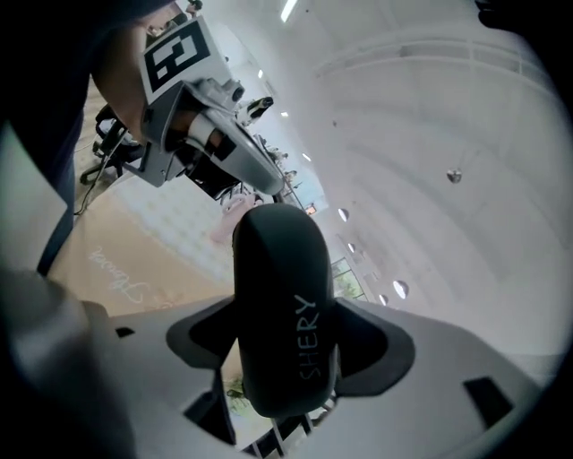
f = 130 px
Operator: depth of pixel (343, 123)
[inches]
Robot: 138.5 in
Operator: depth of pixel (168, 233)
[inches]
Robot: 14.2 in
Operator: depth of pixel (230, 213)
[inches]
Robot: 19.2 in
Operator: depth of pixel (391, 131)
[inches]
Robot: 85.6 in
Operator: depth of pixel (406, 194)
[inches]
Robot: 113.8 in
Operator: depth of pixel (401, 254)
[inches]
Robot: 166.5 in
